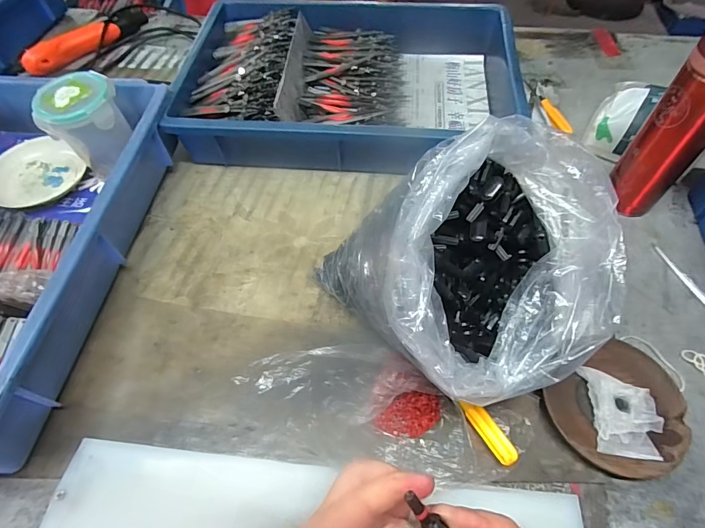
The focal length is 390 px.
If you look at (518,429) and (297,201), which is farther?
(297,201)

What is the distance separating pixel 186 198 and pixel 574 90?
1.897 ft

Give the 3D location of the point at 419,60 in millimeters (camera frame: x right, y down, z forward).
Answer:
(106, -321, 631)

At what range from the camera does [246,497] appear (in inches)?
11.85

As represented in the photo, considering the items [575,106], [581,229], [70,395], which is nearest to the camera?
[581,229]

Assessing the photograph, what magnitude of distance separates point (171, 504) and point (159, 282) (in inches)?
8.53

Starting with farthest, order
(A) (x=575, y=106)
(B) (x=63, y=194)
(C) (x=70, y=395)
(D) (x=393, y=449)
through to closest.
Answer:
(A) (x=575, y=106) → (B) (x=63, y=194) → (C) (x=70, y=395) → (D) (x=393, y=449)

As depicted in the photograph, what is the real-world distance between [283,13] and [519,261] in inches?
19.67

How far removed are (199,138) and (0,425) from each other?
0.33 meters

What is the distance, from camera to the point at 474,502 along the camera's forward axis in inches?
11.69

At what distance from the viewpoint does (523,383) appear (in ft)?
0.91

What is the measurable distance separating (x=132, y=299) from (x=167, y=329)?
0.05m

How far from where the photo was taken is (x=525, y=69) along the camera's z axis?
2.070 ft

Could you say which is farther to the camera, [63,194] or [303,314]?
[63,194]

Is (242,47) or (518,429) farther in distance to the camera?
(242,47)

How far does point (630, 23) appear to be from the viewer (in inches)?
86.20

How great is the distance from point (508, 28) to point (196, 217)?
0.50 m

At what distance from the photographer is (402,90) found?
0.58m

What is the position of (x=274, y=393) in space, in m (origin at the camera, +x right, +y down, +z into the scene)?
(-0.060, 0.101, 0.300)

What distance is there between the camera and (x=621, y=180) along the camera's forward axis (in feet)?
1.48

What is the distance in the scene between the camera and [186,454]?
0.32m

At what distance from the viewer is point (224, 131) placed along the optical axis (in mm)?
463

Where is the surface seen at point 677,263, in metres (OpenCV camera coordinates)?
(0.353, 0.000, 0.426)
